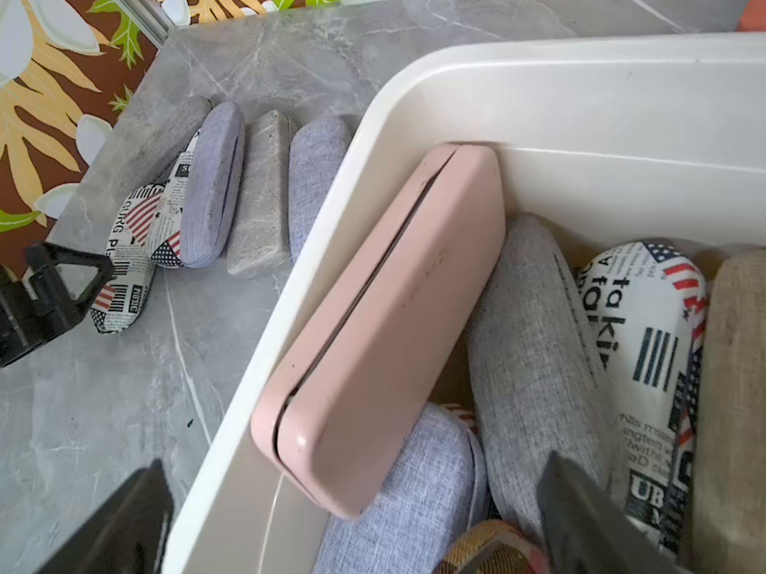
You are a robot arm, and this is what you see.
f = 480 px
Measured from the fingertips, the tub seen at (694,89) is 18.1 centimeters away.
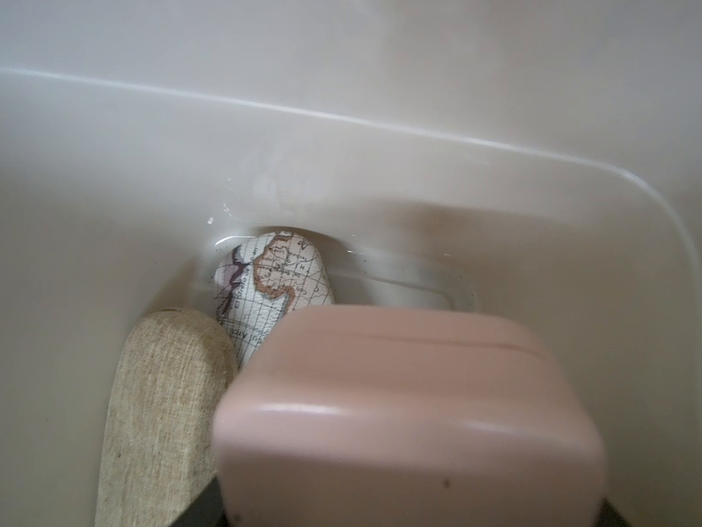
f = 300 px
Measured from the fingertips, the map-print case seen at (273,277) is 9.0 centimeters away.
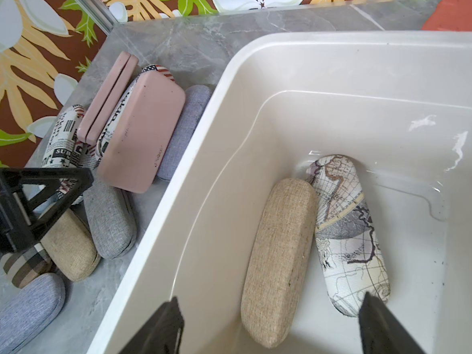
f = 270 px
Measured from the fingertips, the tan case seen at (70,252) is 42.0 centimeters away.
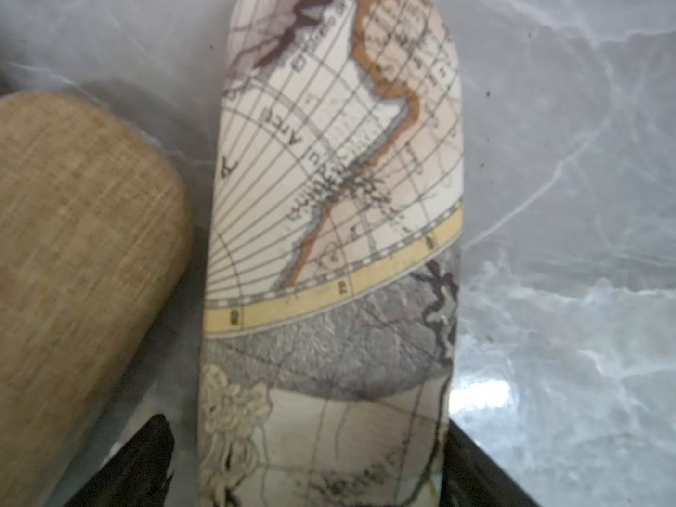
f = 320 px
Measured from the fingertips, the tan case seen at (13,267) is 8.2 centimeters away.
